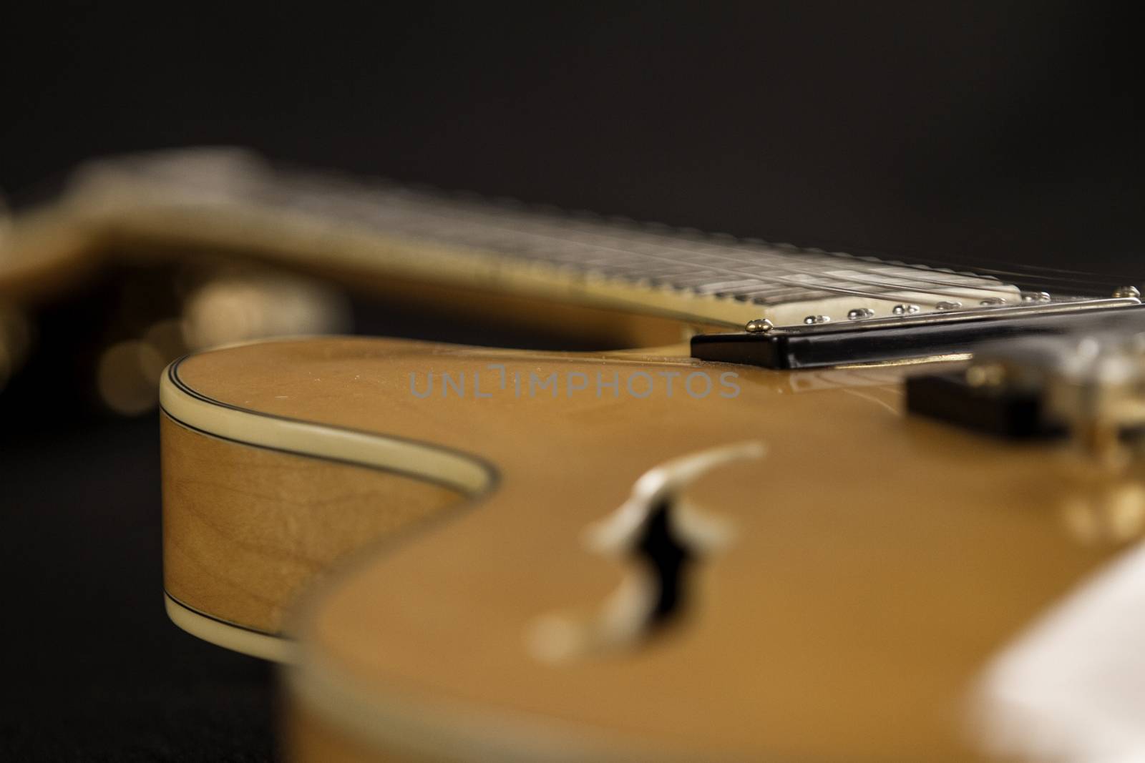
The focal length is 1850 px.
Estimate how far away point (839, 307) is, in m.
0.394
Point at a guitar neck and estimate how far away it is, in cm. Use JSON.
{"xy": [504, 246], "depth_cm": 50.7}
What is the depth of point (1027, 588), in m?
0.285
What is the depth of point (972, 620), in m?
0.279
